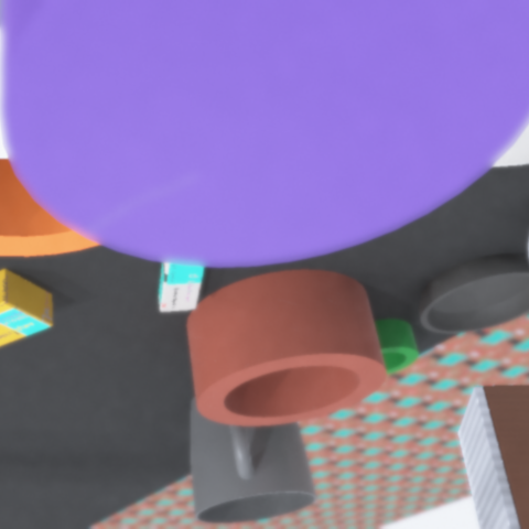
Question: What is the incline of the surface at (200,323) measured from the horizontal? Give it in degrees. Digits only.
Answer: 90

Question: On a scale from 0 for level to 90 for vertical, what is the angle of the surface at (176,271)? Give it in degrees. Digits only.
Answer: 0

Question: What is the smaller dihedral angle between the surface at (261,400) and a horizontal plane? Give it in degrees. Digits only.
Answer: 90

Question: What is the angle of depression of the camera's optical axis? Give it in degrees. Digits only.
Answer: 29

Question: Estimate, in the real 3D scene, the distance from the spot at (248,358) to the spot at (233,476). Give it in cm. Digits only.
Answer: 14.0

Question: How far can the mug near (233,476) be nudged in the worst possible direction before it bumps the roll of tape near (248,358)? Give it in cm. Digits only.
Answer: 1.3

